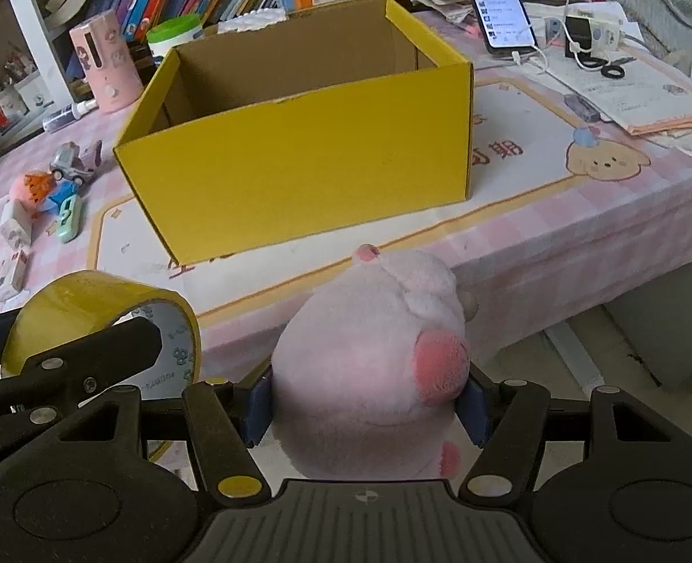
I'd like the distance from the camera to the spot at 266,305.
Around 29.1 cm
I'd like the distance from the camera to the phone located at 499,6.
Around 47.5 cm
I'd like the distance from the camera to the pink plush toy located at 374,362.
Around 10.7 cm
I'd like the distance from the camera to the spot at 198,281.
Around 31.6 cm
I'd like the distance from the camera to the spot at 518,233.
Around 30.0 cm
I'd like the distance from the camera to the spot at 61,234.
Around 37.1 cm
